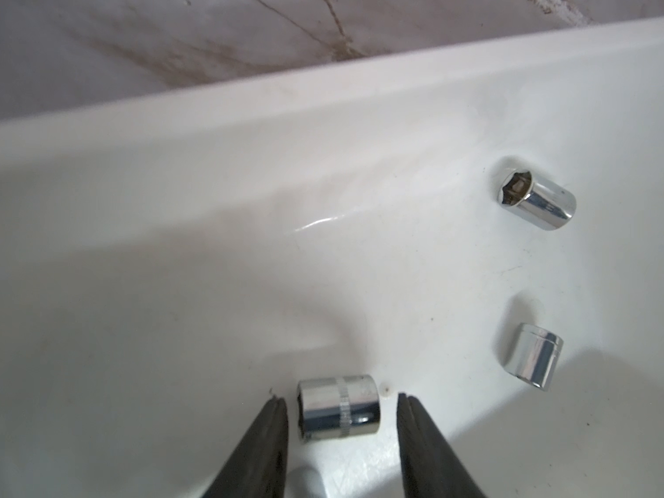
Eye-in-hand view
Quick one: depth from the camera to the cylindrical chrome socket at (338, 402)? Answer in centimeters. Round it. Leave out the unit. 9
